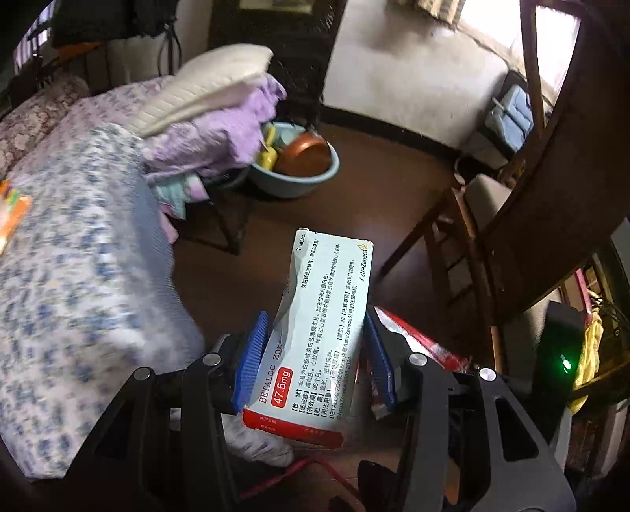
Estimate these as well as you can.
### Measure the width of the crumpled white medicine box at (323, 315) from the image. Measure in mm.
39 millimeters.

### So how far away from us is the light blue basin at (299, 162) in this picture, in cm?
80.8 centimeters.

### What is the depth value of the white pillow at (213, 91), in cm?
38.3 centimeters.

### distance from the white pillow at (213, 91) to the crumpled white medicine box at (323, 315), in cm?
50.0 centimeters.

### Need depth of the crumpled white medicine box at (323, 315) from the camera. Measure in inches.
4.3 inches.

